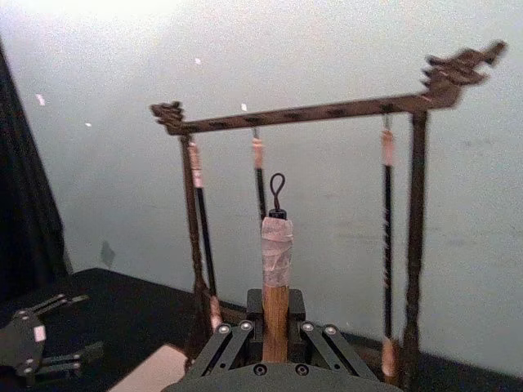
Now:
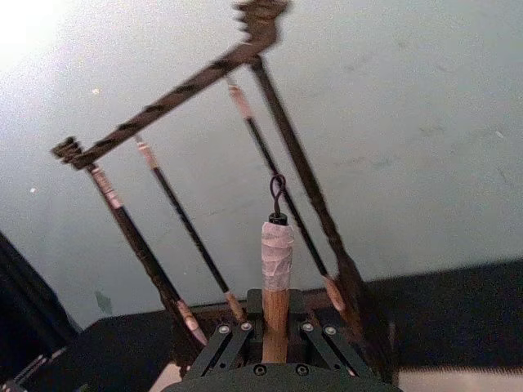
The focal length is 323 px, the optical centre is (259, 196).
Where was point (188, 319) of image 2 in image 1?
[215, 317]
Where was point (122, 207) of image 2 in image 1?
[201, 189]
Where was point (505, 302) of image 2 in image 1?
out of view
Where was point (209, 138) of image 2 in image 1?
[292, 149]
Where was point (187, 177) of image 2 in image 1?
[251, 175]
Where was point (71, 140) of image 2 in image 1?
[177, 105]
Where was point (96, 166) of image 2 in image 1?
[192, 139]
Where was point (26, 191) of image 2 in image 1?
[81, 122]
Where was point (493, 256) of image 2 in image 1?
out of view
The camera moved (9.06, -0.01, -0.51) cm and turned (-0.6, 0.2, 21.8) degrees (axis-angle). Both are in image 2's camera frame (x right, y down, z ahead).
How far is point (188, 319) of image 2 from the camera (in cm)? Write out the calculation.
Same point in image 1: (215, 317)
Lens distortion: small
Without the rotation = (215, 317) rotated by (0.6, -0.2, -21.8) degrees = (261, 321)
Disparity in x = 261 - 188 = 73 px
Pixels from centre = 261 - 259 = 2 px
Depth = (focal length * move right - pixels from centre * move ahead) / disparity = (323 * 9.06 - 2 * (-0.51)) / 73 = (2926.38 - (-1.02)) / 73 = 2927.4 / 73 = 40.1 cm
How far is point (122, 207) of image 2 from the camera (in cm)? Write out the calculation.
Same point in image 1: (201, 189)
Lens distortion: small
Without the rotation = (201, 189) rotated by (0.6, -0.2, -21.8) degrees = (201, 208)
Disparity in x = 201 - 122 = 79 px
Pixels from centre = 201 - 259 = -58 px
Depth = (focal length * move right - pixels from centre * move ahead) / disparity = (323 * 9.06 - (-58) * (-0.51)) / 79 = (2926.38 - 29.58) / 79 = 2896.8 / 79 = 36.7 cm
